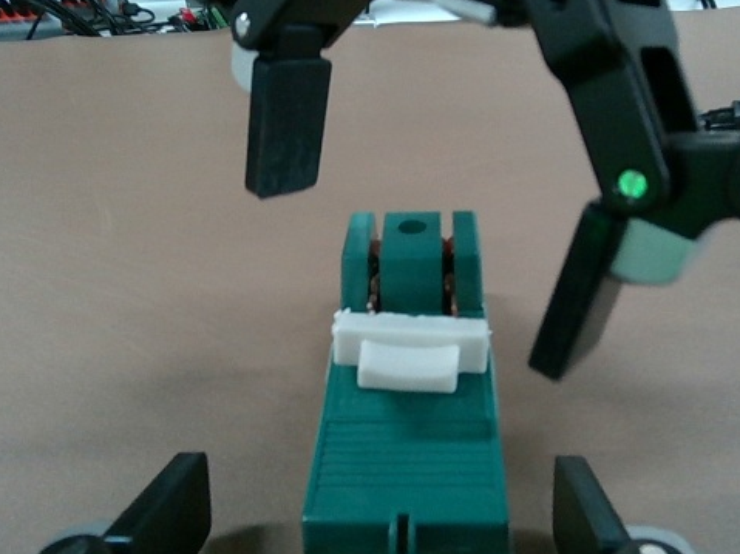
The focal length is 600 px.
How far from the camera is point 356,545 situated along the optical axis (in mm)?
125

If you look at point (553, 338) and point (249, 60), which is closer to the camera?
point (553, 338)

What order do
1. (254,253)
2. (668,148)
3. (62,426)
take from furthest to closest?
(254,253) → (62,426) → (668,148)

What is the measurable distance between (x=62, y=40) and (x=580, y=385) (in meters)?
0.694

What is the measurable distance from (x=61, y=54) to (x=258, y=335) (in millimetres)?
534

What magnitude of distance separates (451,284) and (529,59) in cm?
39.7

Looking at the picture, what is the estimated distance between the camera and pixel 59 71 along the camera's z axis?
0.563 metres

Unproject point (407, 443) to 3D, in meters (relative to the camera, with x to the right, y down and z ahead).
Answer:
(0.009, 0.038, 0.136)

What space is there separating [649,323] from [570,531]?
107mm

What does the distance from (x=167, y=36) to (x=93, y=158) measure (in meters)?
0.347

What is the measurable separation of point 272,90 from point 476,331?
81 mm

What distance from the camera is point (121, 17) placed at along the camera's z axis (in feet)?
2.580

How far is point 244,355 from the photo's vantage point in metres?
0.215

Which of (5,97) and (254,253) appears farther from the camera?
(5,97)

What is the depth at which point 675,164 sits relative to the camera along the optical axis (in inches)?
3.90

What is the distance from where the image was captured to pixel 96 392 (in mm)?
205

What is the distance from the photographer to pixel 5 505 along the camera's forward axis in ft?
0.562

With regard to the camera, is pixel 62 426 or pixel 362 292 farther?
pixel 62 426

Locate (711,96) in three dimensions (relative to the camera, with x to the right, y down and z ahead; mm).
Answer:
(246, -130, 408)

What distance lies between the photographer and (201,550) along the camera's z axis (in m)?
0.154

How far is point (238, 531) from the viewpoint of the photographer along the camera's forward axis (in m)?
0.158

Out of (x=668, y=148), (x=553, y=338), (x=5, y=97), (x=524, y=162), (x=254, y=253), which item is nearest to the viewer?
(x=668, y=148)

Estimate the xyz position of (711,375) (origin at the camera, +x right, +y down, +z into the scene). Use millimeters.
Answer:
(111, 32, 187)
